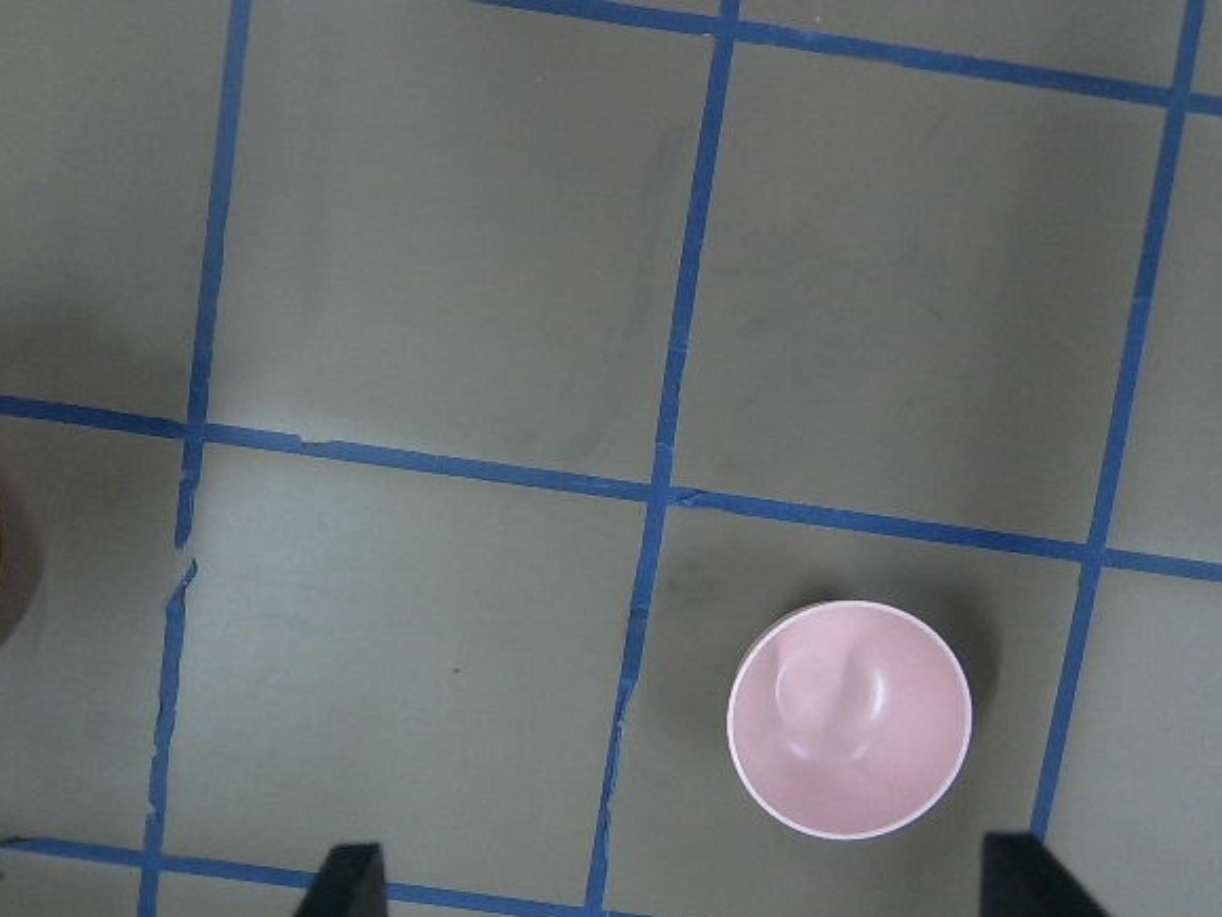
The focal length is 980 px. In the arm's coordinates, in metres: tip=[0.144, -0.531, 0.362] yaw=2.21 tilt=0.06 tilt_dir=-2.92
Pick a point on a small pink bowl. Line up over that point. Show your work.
Small pink bowl: at (850, 696)
Spot straight below the gripper: (617, 586)
Error right in the picture ≈ 0.124 m
Error up in the picture ≈ -0.065 m
Picture right, in the arm's axes = (cos(yaw), sin(yaw)) = (cos(2.21), sin(2.21)) = (-0.597, 0.803)
Picture up, in the arm's axes = (-sin(yaw), cos(yaw)) = (-0.803, -0.597)
Move = error right · picture right + error up · picture up = 0.124 · (-0.597, 0.803) + (-0.065) · (-0.803, -0.597) = (-0.022, 0.138) m
Target = tip + move = (0.144, -0.531) + (-0.022, 0.138) = (0.122, -0.393) m
Distance to move = √((-0.022)² + 0.138²) = 0.140 m
Lined up to begin with (within 0.02 m)? 0.140 ≥ 0.02, so no
